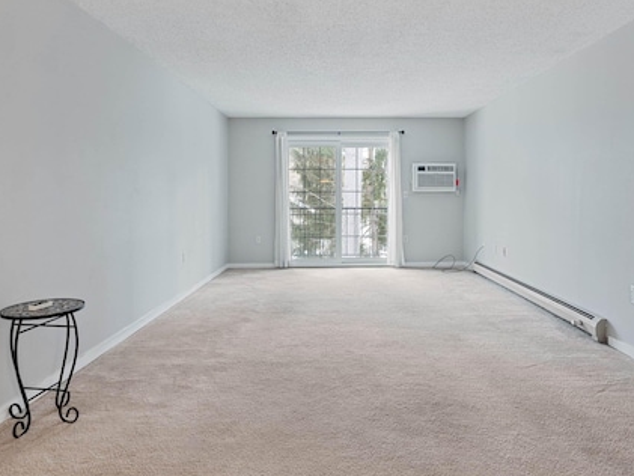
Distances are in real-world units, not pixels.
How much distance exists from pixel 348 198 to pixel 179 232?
318cm

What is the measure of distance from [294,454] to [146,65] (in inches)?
140

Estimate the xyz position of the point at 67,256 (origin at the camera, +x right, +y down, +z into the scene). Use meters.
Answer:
(-1.60, 0.11, 3.01)

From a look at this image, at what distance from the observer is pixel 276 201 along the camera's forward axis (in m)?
7.32

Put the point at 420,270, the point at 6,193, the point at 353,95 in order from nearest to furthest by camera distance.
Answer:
the point at 6,193 < the point at 353,95 < the point at 420,270

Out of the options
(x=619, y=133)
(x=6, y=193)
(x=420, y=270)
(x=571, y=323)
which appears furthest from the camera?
(x=420, y=270)

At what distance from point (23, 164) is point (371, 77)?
3.34m

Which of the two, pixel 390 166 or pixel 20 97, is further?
pixel 390 166

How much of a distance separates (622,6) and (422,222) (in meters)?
4.75

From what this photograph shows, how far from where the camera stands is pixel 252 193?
7.40 m

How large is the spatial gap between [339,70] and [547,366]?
3211 millimetres

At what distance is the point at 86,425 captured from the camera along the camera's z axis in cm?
243

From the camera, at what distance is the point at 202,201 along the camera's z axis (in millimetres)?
5993

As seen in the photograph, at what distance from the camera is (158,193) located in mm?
4469

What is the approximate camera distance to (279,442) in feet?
7.26

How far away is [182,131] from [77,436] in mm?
3572

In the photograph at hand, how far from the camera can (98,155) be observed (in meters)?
3.33

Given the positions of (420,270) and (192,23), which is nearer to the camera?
(192,23)

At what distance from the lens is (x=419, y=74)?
4.58 meters

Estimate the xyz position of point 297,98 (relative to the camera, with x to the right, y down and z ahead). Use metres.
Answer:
(-0.25, -1.82, 5.75)

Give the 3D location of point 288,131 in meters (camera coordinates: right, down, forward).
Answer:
(-0.45, -1.74, 7.25)

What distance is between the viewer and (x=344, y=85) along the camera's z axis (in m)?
5.03

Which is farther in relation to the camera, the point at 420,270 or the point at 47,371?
the point at 420,270
